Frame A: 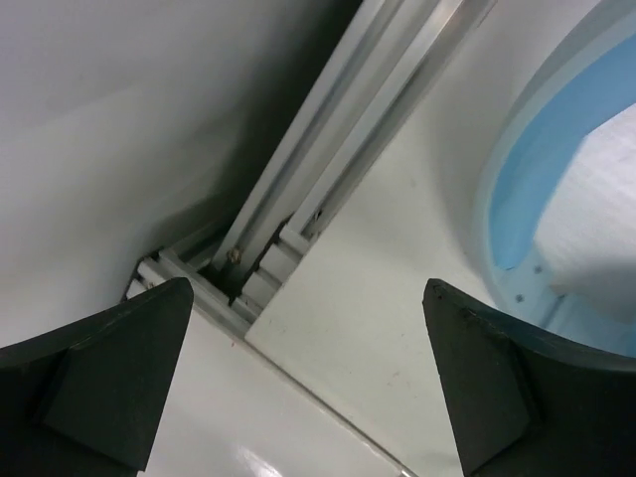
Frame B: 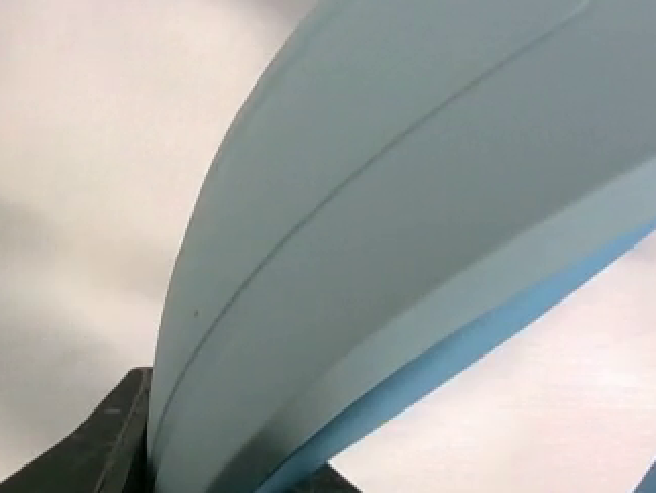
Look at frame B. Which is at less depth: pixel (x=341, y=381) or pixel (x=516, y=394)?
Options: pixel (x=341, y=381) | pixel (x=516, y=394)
pixel (x=341, y=381)
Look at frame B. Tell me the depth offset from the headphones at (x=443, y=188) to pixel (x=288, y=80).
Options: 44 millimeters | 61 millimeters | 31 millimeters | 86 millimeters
31 millimeters
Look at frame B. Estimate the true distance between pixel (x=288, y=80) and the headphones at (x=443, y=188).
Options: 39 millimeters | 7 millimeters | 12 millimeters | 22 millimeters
39 millimeters
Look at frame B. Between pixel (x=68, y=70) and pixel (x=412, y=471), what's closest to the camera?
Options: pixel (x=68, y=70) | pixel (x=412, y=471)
pixel (x=68, y=70)
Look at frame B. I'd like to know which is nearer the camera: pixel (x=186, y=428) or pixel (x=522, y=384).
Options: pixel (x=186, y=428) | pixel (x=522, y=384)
pixel (x=186, y=428)
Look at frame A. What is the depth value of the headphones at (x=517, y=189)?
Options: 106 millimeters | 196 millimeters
196 millimeters
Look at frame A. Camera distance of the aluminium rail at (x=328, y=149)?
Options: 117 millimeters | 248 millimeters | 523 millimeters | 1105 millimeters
248 millimeters
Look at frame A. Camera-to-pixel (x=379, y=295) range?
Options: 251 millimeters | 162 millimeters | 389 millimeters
251 millimeters
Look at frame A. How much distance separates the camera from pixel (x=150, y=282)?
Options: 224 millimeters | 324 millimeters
324 millimeters
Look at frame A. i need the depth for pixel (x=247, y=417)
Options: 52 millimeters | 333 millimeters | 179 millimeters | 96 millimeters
333 millimeters
